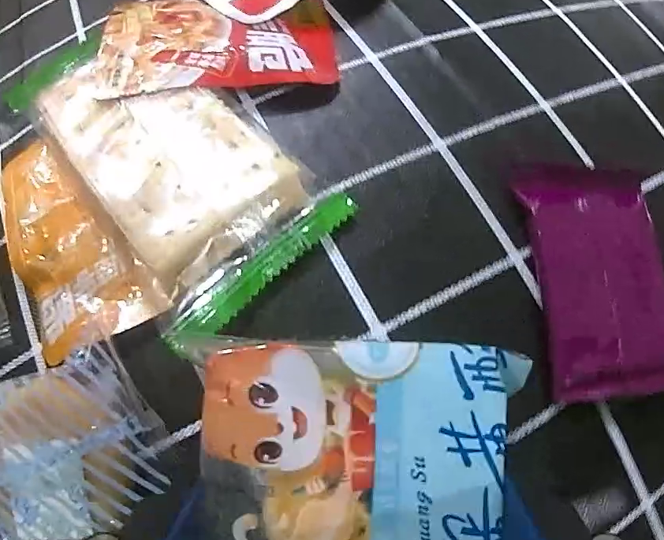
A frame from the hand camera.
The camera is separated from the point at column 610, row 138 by 0.164 meters.
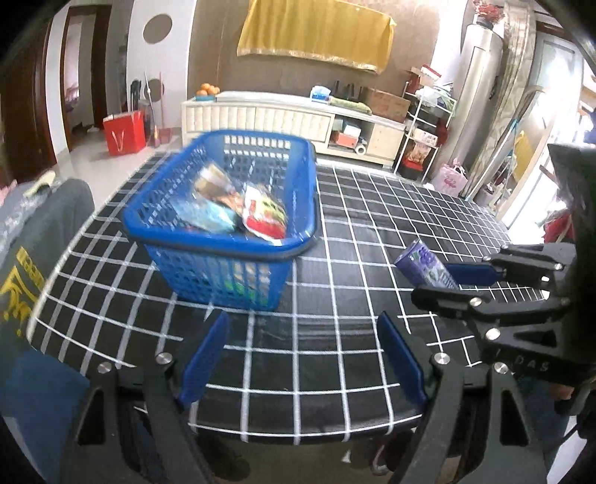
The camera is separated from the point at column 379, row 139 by 1.582 meters.
